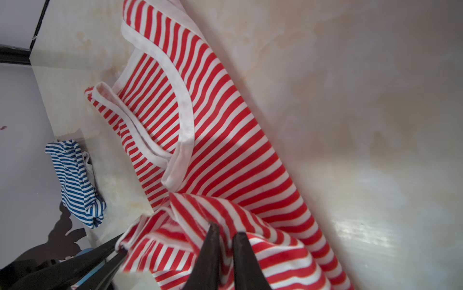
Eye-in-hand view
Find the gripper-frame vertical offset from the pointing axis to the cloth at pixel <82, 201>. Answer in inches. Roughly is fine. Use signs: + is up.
-7
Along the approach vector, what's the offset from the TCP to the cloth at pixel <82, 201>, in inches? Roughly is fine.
8
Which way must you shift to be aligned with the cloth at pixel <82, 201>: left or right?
left
